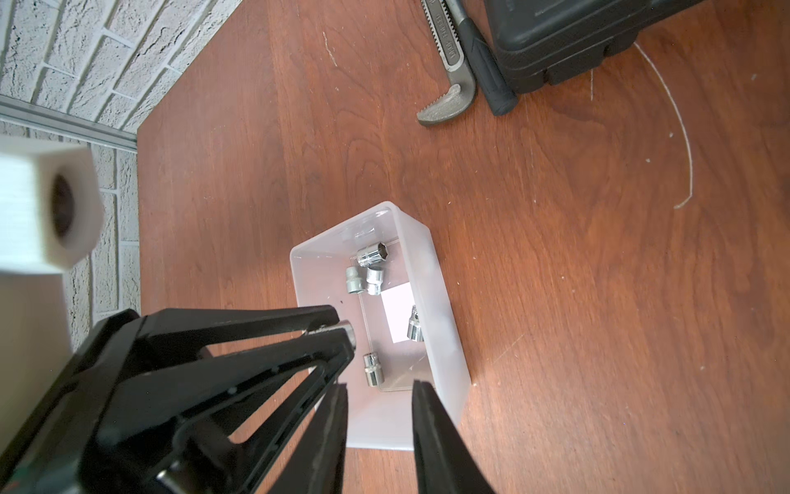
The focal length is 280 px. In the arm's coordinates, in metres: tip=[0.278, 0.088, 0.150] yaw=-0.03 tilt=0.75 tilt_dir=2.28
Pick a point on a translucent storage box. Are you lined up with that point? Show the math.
Translucent storage box: at (371, 415)
Where the gripper would land if it went straight down: (481, 323)
Error right in the picture ≈ -0.077 m
Error up in the picture ≈ -0.070 m
Picture right, in the arm's axes = (cos(yaw), sin(yaw)) = (cos(-0.03), sin(-0.03)) = (1.000, -0.030)
Picture up, in the arm's axes = (-sin(yaw), cos(yaw)) = (0.030, 1.000)
Move = error right · picture right + error up · picture up = -0.077 · (1.000, -0.030) + (-0.070) · (0.030, 1.000) = (-0.079, -0.068) m
New position = tip + move = (0.278, 0.088) + (-0.079, -0.068) = (0.199, 0.020) m
Length of the move = √((-0.079)² + (-0.068)²) = 0.104 m
Lined up (within 0.02 m)? 0.104 ≥ 0.02, so no
